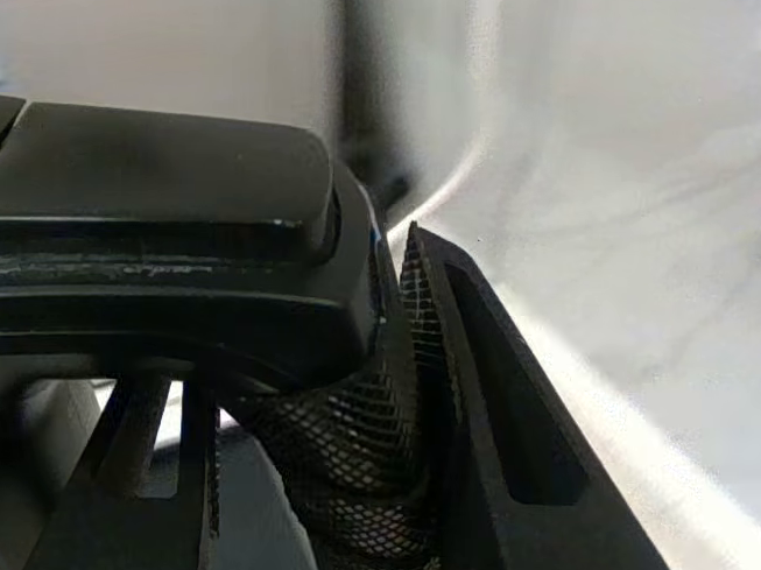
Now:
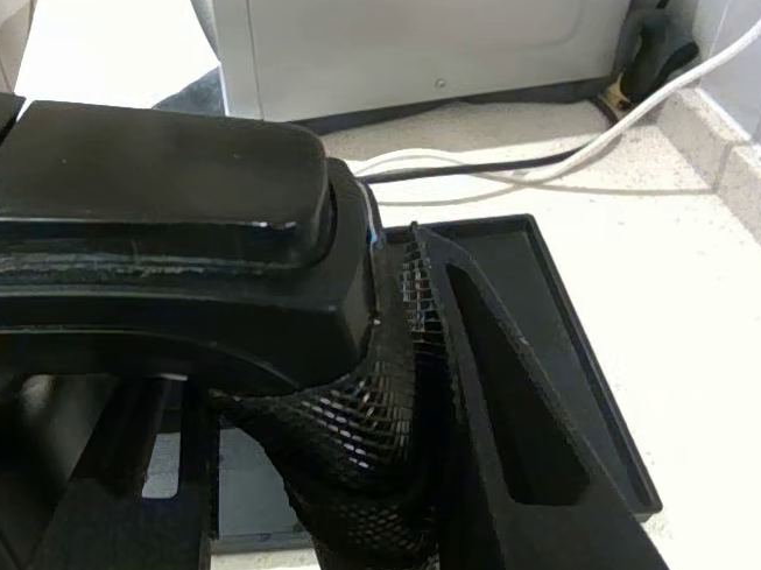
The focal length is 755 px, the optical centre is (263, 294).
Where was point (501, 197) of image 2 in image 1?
hidden
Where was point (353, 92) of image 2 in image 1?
hidden
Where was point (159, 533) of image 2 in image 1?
on the gripper
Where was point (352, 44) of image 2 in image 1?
hidden
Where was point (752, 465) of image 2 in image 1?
out of view
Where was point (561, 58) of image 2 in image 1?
hidden
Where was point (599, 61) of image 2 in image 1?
hidden
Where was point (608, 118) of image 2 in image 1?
hidden
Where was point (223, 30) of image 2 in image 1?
out of view
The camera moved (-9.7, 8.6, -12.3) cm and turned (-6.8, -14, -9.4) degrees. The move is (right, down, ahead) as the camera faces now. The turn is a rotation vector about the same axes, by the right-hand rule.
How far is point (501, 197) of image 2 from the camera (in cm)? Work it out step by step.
Match in image 1: hidden, so can't triangulate
Depth by eye: about 59.3 cm
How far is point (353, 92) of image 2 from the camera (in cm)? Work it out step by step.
Match in image 1: hidden, so can't triangulate
Depth by eye: about 63.5 cm
